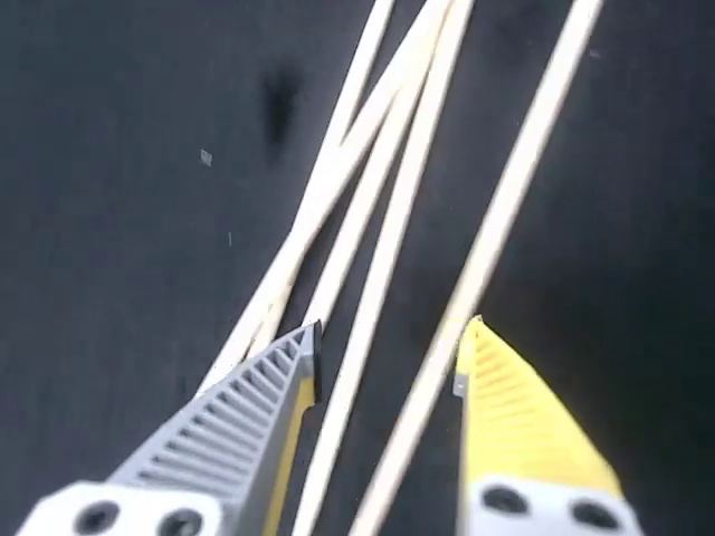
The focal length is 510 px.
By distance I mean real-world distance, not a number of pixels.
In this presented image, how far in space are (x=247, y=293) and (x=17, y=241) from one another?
0.090 metres

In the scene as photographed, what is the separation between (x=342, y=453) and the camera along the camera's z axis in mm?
160

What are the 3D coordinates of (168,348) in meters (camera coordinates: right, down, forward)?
(-0.060, 0.030, 0.173)

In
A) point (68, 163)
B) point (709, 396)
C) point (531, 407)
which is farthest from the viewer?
point (68, 163)

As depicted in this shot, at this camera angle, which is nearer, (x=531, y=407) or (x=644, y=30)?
(x=531, y=407)

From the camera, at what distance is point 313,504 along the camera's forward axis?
16.0 centimetres

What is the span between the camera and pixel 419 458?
0.508ft

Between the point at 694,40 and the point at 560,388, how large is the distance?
108mm

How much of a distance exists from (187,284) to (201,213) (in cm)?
2.4

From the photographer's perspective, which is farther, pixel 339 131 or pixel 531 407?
pixel 339 131

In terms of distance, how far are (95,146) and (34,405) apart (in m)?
0.095

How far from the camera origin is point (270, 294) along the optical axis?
16.7 centimetres

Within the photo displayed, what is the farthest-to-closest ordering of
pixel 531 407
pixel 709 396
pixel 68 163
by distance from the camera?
pixel 68 163 > pixel 709 396 > pixel 531 407

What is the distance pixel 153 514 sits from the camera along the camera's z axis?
0.071m

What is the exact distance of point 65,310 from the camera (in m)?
0.180

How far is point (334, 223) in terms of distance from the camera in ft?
0.537

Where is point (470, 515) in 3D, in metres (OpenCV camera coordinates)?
(0.018, 0.036, 0.072)

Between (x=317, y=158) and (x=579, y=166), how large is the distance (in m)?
0.080

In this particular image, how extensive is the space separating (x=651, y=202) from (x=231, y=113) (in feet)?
0.436

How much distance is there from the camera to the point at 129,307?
176mm

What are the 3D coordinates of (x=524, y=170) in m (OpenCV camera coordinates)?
(0.054, -0.027, 0.153)

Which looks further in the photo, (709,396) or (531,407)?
(709,396)

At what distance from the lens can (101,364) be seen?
17.7 centimetres
